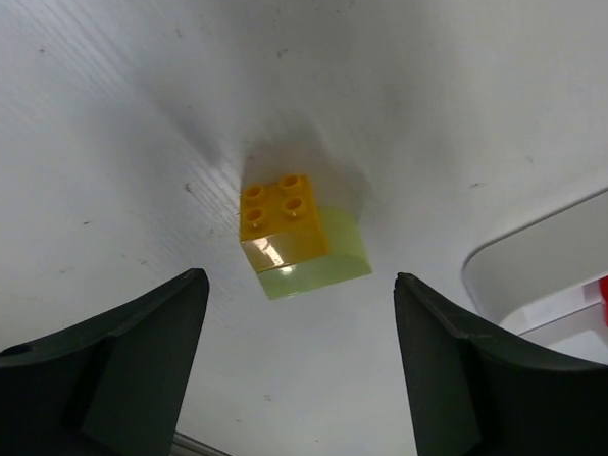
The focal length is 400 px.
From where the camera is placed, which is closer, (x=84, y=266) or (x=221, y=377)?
(x=84, y=266)

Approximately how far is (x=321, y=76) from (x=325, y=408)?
262mm

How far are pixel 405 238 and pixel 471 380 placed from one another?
0.449ft

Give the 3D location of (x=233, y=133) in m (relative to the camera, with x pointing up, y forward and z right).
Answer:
(0.037, 0.160, -0.028)

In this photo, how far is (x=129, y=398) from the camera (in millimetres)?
90

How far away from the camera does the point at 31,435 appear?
6.3 centimetres

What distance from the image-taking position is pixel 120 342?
0.086m

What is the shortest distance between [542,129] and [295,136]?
0.108 metres

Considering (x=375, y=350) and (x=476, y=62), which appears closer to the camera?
(x=476, y=62)

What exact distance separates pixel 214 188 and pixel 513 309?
5.87 inches

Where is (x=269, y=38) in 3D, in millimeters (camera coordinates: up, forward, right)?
(65, 139, -12)

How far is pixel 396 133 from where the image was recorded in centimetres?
16.7

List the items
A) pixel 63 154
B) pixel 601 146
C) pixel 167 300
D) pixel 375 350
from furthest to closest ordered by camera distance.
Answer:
pixel 375 350 > pixel 601 146 > pixel 63 154 > pixel 167 300

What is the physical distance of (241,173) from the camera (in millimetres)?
172

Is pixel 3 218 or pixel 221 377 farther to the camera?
pixel 221 377

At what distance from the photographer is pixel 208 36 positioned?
0.447 feet

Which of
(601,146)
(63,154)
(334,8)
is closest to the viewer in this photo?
(334,8)

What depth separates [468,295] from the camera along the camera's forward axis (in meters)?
0.242

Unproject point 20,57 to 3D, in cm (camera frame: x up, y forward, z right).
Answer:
(5.7, 13.5, -9.4)

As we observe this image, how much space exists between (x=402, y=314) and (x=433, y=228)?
0.273 feet

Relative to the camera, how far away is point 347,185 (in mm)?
181

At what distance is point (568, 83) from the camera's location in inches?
6.31

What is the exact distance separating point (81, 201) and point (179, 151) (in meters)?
0.050
